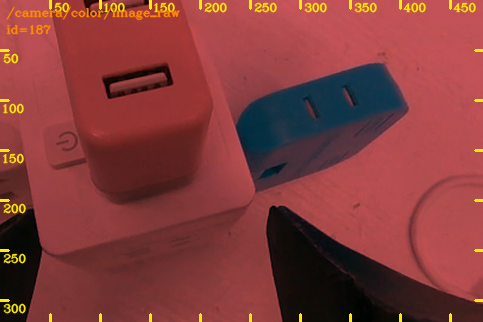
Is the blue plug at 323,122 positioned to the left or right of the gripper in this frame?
right

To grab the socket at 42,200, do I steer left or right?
left

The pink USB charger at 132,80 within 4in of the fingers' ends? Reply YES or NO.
YES

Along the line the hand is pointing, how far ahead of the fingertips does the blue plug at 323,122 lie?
0.5in

